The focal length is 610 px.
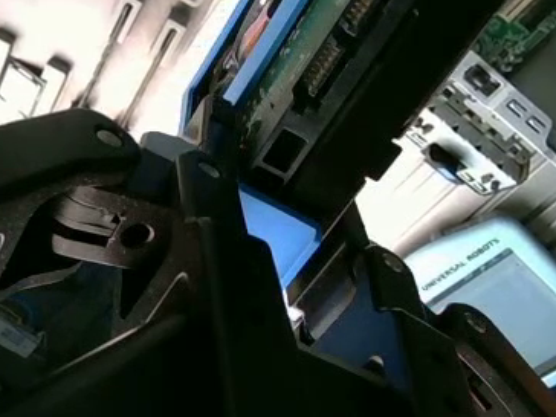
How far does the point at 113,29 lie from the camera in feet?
1.398

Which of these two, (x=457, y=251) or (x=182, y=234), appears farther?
(x=457, y=251)

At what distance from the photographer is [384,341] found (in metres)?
0.108

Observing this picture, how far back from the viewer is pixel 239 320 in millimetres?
84

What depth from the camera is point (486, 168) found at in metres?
0.388

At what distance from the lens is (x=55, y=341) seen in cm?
173.5

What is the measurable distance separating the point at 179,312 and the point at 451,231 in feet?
1.627

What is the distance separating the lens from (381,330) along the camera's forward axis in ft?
0.364

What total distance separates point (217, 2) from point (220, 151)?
34.3 centimetres

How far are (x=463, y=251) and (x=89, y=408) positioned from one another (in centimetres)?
51.1

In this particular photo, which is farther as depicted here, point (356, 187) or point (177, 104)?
point (177, 104)

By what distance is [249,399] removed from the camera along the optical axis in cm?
7.3

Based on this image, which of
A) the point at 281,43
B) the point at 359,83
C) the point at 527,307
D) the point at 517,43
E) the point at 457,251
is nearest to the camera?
the point at 359,83

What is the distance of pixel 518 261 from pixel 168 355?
1.738 ft

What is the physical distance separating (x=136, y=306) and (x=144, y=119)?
40.9 cm

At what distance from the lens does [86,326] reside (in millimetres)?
1695

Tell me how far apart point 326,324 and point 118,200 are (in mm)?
53

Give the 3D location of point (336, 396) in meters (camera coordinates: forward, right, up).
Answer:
(0.088, 0.008, -0.027)

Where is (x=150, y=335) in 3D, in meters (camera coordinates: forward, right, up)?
(0.082, -0.018, -0.018)

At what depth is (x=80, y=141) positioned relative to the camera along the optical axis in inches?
4.13

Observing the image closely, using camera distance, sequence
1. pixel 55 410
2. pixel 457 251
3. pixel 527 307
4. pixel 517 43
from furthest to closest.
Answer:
pixel 527 307
pixel 457 251
pixel 517 43
pixel 55 410

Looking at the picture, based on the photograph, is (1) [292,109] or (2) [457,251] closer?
(1) [292,109]

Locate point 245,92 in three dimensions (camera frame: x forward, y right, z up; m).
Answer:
(0.159, -0.009, 0.031)
